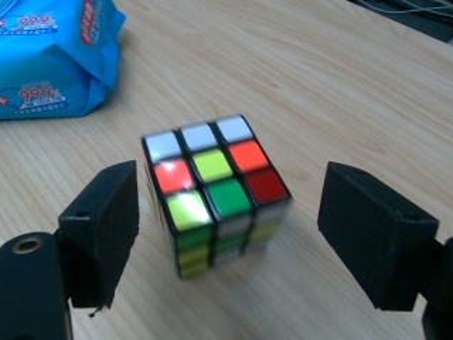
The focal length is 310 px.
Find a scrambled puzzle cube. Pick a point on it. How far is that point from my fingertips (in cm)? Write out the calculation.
Where the fingertips would meet: at (223, 193), depth ≈ 11.2 cm
Scrambled puzzle cube: at (222, 196), depth ≈ 12.9 cm
Ahead = object depth − fingertip depth = 12.9 − 11.2 = 1.7 cm
Right of the fingertips ≈ 0.1 cm
Down from the fingertips ≈ 0.2 cm
Straight-line distance = √(ahead² + right² + down²) = √(1.7² + 0.1² + 0.2²) = 1.7 cm
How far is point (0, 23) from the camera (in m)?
0.19
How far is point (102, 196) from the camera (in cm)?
7.8
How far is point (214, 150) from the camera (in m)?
0.14
